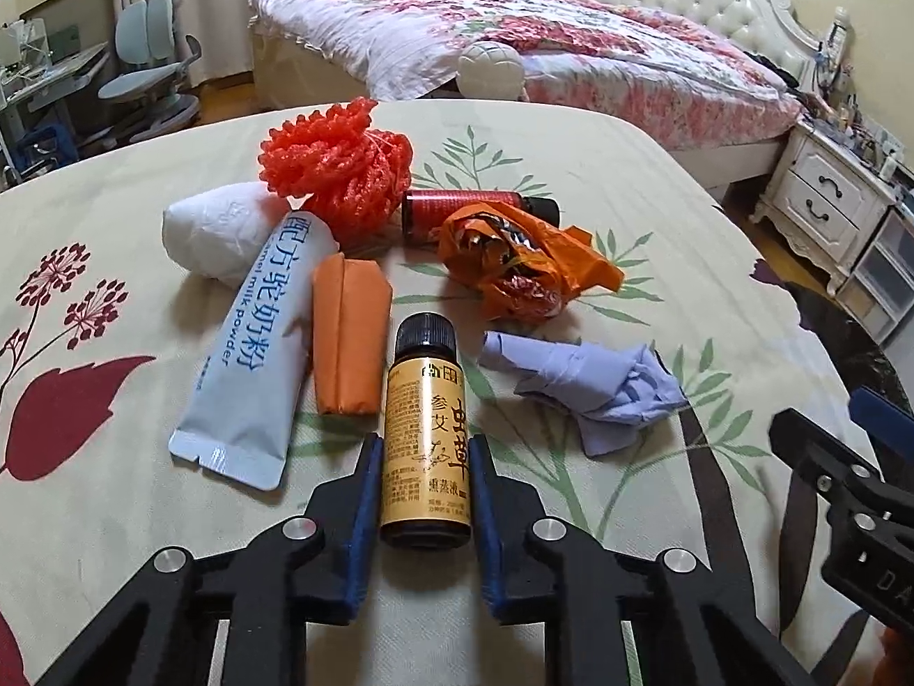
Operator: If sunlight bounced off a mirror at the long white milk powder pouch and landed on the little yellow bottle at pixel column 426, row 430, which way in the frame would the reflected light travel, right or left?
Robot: right
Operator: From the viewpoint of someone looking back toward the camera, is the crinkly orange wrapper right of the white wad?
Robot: no
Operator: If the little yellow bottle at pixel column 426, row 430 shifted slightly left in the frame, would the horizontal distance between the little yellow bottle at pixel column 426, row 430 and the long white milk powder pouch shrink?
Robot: yes
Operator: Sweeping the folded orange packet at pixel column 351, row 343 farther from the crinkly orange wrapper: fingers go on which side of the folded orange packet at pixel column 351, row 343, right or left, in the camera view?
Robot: right
